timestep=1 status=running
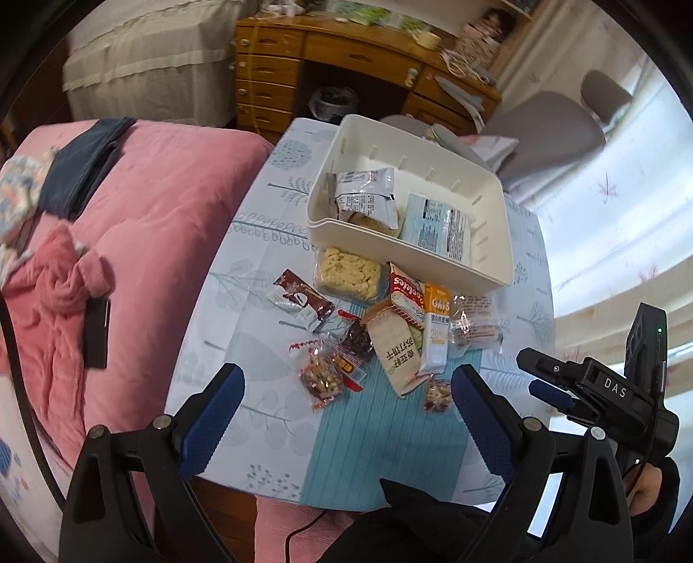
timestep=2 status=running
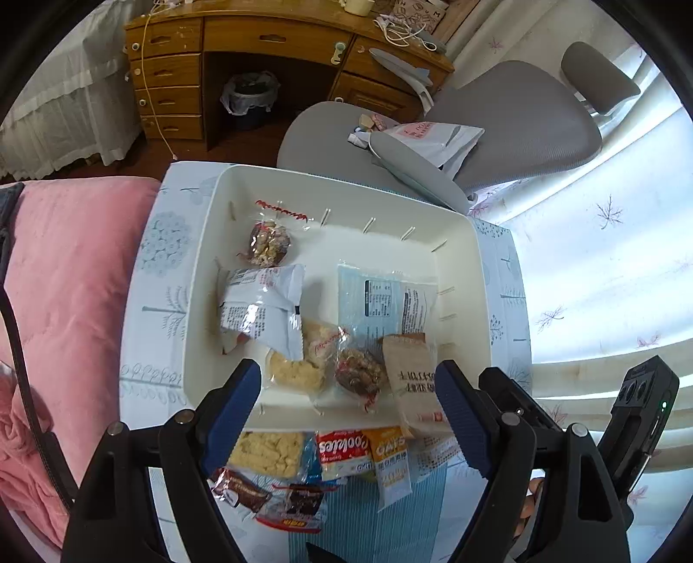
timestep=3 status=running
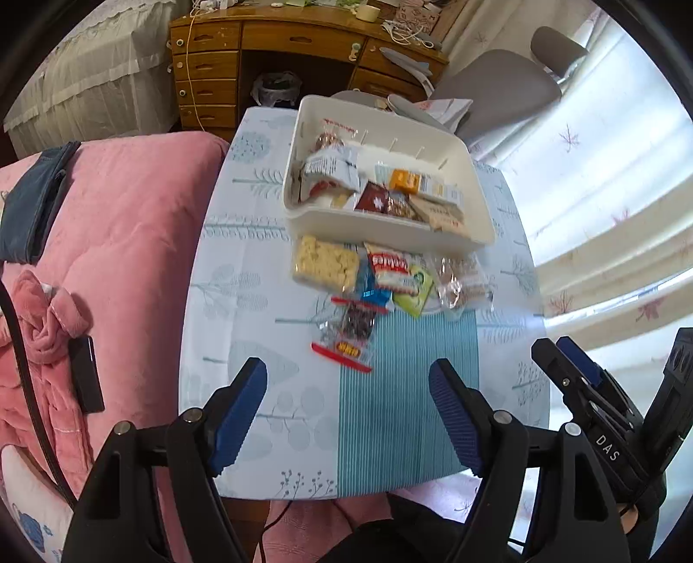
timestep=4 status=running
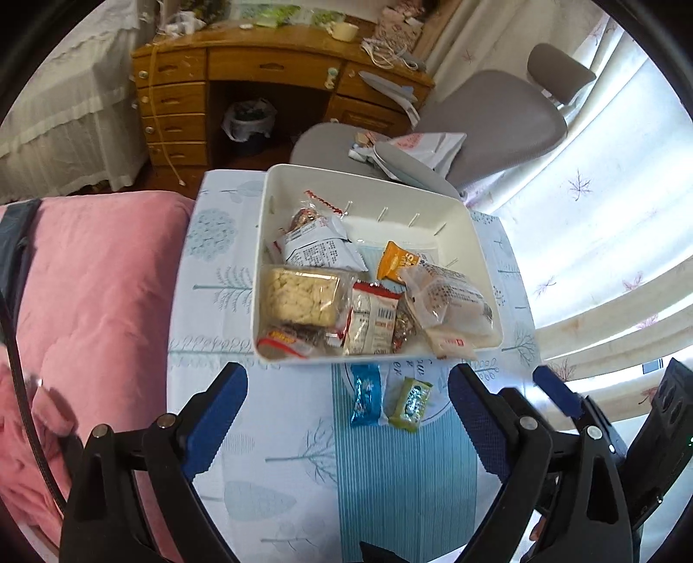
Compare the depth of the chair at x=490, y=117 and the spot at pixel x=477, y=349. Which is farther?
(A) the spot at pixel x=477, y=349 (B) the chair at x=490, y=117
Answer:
B
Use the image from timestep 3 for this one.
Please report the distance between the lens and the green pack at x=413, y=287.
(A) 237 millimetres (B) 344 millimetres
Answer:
B
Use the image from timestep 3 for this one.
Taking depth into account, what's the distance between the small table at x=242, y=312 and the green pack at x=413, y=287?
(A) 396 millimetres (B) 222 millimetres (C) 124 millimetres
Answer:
B
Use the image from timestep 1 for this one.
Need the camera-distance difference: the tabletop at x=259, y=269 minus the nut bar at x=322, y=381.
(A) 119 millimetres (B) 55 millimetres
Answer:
B
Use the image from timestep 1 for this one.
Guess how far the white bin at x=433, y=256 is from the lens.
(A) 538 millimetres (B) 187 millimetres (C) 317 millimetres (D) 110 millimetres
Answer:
C
